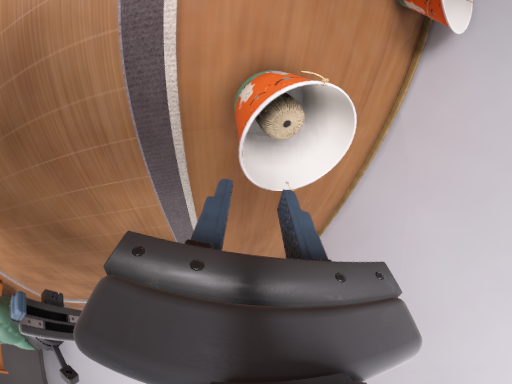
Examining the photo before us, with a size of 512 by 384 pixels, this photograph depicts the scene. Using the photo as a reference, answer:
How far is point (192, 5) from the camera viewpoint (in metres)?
0.166

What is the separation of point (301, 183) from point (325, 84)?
0.562 ft

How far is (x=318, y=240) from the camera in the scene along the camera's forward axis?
0.326 ft

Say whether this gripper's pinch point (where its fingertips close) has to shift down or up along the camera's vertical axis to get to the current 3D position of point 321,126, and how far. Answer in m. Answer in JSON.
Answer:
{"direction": "up", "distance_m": 0.119}

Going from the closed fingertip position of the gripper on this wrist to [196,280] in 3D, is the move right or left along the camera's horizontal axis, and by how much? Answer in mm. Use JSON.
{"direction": "left", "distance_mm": 17}

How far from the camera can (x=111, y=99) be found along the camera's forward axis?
0.721ft

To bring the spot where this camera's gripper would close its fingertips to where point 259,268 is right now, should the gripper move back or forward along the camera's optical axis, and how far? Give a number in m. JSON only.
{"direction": "back", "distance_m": 0.092}

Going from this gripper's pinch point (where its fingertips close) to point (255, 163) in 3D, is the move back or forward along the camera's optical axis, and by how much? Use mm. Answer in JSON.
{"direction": "forward", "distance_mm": 156}

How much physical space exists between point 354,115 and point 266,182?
16.7 cm

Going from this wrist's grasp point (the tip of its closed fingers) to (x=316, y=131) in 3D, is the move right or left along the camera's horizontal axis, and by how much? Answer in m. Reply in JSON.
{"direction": "right", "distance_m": 0.110}

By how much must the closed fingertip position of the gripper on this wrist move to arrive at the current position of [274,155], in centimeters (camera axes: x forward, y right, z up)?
(19.6, 3.4, 7.0)

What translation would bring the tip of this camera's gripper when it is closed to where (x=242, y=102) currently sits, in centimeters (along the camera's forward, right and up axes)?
(9.9, -1.9, 12.9)

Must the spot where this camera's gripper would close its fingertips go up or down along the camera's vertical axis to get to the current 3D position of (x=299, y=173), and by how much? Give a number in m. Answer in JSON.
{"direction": "up", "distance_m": 0.035}

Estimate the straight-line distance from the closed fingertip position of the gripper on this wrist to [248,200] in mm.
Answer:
382

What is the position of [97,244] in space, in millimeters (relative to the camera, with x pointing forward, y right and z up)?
(456, -506, -167)

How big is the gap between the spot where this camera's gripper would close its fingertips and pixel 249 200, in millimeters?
383

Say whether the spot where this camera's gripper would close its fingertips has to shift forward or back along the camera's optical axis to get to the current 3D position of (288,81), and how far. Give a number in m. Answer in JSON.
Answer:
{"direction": "forward", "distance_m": 0.050}

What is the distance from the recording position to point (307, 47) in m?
0.260

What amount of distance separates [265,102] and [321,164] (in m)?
0.174

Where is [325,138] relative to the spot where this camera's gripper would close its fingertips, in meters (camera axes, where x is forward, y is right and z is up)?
(0.162, 0.121, 0.096)
